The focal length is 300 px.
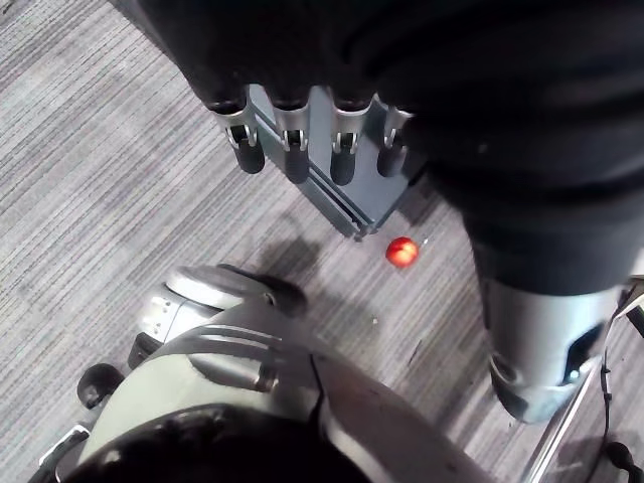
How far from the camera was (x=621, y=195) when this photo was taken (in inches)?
2.21

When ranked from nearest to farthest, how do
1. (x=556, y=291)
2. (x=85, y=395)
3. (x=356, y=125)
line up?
(x=556, y=291), (x=356, y=125), (x=85, y=395)

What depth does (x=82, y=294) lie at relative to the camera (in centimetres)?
51.3

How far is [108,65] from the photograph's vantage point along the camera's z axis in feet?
1.702

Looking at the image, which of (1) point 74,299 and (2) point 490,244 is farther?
(1) point 74,299

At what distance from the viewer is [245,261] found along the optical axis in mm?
570

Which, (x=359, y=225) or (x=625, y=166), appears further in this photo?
(x=359, y=225)

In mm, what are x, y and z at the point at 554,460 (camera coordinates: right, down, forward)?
(529, 496, 719)

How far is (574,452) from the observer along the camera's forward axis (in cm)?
73.5

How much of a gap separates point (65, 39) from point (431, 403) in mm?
951

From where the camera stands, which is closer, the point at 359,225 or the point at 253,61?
the point at 253,61

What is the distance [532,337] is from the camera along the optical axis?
0.086 metres

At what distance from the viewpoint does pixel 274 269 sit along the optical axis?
58.3 centimetres

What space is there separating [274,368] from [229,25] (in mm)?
159

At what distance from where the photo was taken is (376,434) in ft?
0.514

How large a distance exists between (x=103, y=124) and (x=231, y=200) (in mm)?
242

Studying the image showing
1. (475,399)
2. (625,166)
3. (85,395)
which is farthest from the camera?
(475,399)

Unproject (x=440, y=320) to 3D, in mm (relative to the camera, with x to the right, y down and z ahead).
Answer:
(234, 150, 659)

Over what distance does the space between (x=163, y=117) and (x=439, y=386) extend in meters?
0.749

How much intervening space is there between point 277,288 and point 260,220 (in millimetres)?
132

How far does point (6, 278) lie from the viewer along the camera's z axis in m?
0.487

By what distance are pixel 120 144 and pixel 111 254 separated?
18.8 cm

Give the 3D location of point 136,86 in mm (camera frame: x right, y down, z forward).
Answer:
(-337, -284, 529)
